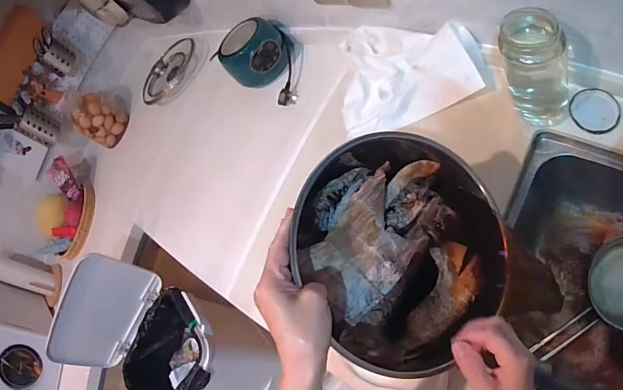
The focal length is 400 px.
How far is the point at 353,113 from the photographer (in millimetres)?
739

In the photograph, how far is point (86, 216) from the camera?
4.259 feet

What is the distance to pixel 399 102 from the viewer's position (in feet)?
2.235

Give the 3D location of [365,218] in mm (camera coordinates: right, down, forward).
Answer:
(55, 24, 398)

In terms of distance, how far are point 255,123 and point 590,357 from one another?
853 mm

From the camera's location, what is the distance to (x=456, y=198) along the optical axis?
471mm

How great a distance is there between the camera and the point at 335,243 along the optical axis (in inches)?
15.49

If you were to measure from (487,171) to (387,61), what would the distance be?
293 millimetres

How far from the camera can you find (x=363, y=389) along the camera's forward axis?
0.538 m

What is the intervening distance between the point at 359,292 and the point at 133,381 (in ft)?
3.315

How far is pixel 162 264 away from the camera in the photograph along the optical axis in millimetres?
1035

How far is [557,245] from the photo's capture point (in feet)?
2.077

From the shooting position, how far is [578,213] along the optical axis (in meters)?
0.629

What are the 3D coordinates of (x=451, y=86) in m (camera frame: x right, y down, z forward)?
(0.222, -0.183, 0.606)

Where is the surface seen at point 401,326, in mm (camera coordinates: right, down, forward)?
(102, 154, 438)
